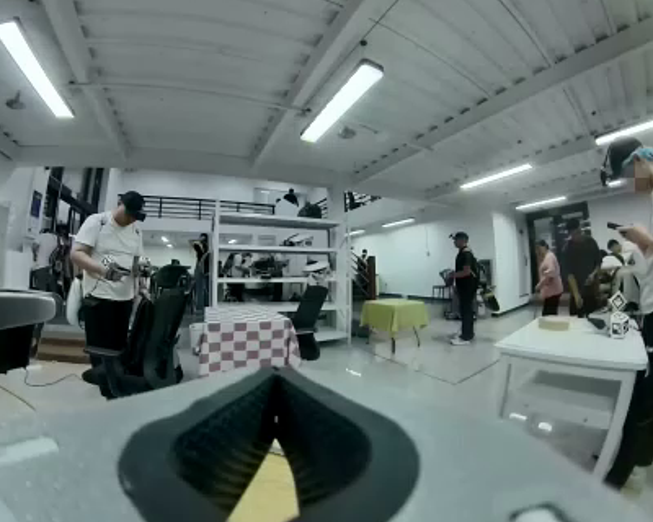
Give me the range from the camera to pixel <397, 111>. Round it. Estimated at 269 cm.
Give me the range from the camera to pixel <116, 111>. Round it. Estimated at 191 cm.
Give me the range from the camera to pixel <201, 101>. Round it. Estimated at 215 cm.
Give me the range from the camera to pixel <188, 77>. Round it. Estimated at 175 cm.
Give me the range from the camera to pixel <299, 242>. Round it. Estimated at 351 cm.
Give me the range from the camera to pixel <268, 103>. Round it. Estimated at 214 cm.
